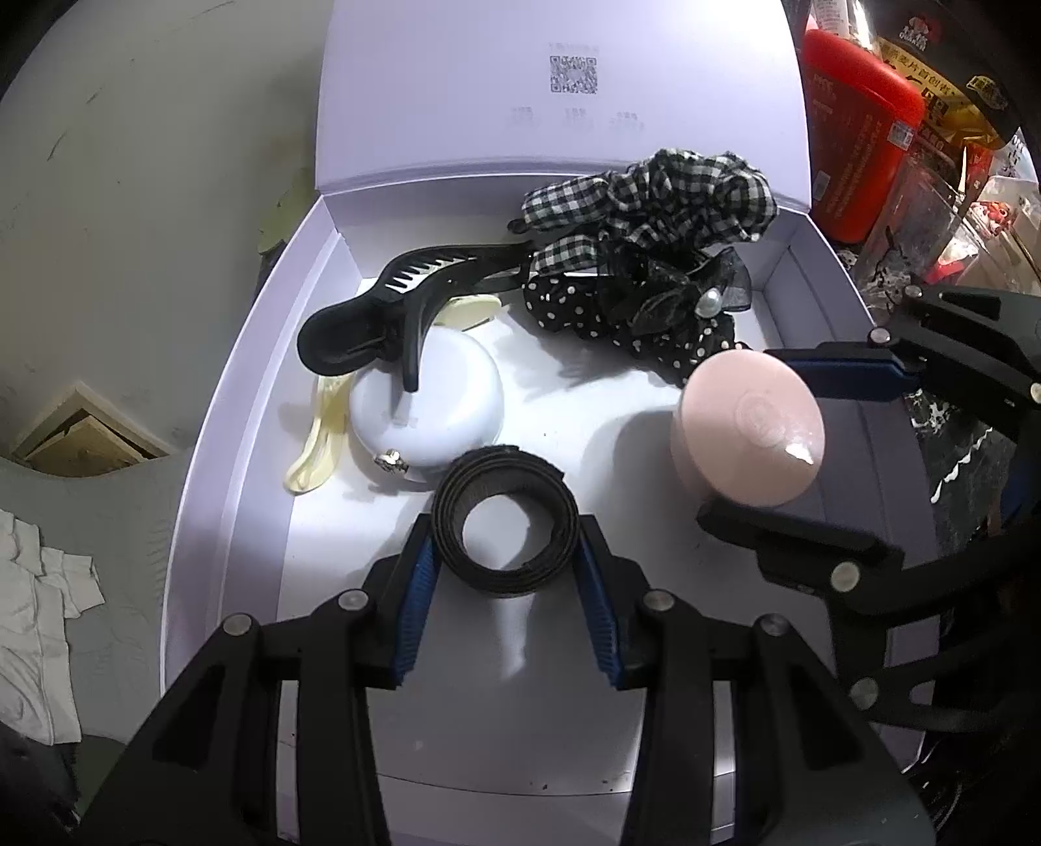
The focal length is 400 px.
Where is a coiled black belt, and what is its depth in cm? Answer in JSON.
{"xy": [489, 471], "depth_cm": 11.8}
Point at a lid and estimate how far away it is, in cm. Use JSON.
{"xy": [449, 86], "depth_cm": 12.2}
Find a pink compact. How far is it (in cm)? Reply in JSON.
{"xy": [746, 424], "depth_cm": 10.1}
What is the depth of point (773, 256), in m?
0.153
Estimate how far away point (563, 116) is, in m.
0.125
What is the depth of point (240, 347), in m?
0.109
